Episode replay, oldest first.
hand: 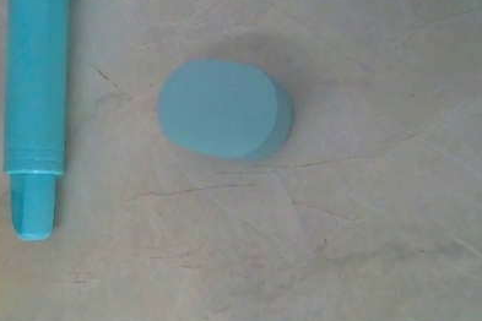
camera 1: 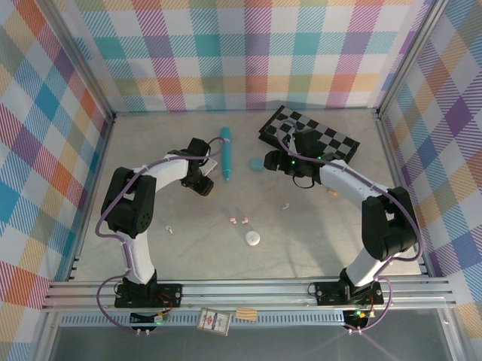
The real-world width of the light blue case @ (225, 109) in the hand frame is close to 41 millimetres.
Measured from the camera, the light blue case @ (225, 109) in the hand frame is 203 millimetres away.
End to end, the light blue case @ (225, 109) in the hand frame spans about 61 millimetres.
